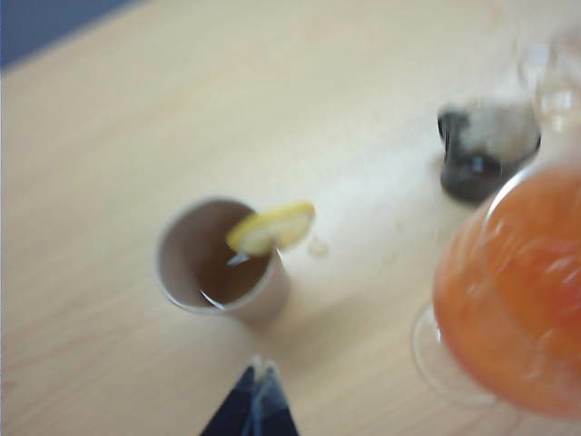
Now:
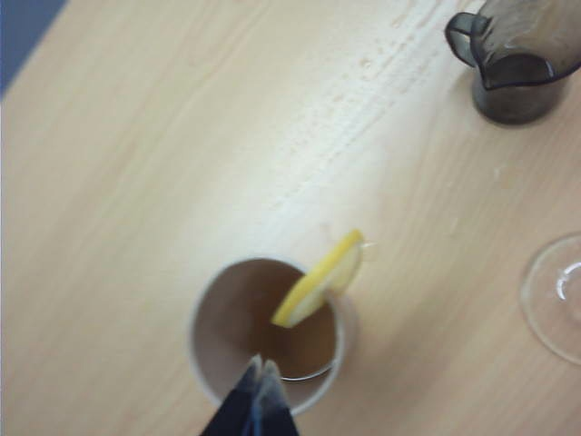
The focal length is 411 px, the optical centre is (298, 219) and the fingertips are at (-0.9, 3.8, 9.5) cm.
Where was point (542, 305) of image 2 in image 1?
[425, 338]
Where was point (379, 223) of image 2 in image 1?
[335, 232]
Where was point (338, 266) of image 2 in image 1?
[287, 219]
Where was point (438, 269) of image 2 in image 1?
[363, 281]
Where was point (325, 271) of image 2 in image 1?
[277, 217]
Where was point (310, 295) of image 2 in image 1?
[261, 232]
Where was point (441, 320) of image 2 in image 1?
[349, 319]
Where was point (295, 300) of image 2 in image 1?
[248, 228]
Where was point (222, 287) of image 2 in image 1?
[201, 216]
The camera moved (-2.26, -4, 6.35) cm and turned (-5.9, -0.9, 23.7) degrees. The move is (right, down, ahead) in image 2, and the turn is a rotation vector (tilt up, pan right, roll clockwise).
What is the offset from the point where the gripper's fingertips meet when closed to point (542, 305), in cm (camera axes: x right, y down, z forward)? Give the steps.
Same point in image 1: (425, 338)
Lens distortion: small
Corrected for the turn = (425, 338) rotated by (5.9, 0.9, -23.7) degrees = (458, 234)
Parallax in x = 458 - 542 = -84 px
Pixels from centre = 458 - 298 = 160 px
Depth = (focal length * move right - pixels from centre * move ahead) / parallax = (411 * (-2.26) - 160 * 6.35) / (-84) = (-928.86 - 1016) / (-84) = -1944.86 / (-84) = 23.2 cm
Right of the camera = (x - centre x) * depth / focal length = (542 - 298) * 23.2 / 411 = 13.8 cm
Down from the camera = (y - centre y) * depth / focal length = (305 - 219) * 23.2 / 411 = 4.9 cm
Offset = (right, down, depth) - fingertips = (13.8, 4.9, 23.2) - (-0.9, 3.8, 9.5) = (14.7, 1.1, 13.7) cm
Between the fingers? no
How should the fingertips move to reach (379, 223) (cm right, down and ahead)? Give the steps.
Same point in image 1: (335, 232)
Lens distortion: small
Corrected for the turn = (335, 232) rotated by (5.9, 0.9, -23.7) degrees = (335, 173)
Parallax in y = 173 - 223 = -50 px
Pixels from centre = 173 - 219 = -46 px
Depth = (focal length * move down - pixels from centre * move ahead) / parallax = (411 * (-4) - (-46) * 6.35) / (-50) = (-1644 - (-292.1)) / (-50) = -1351.9 / (-50) = 27.0 cm
Right of the camera = (x - centre x) * depth / focal length = (379 - 298) * 27.0 / 411 = 5.3 cm
Down from the camera = (y - centre y) * depth / focal length = (223 - 219) * 27.0 / 411 = 0.3 cm
Offset = (right, down, depth) - fingertips = (5.3, 0.3, 27.0) - (-0.9, 3.8, 9.5) = (6.2, -3.5, 17.5) cm
Between the fingers? no
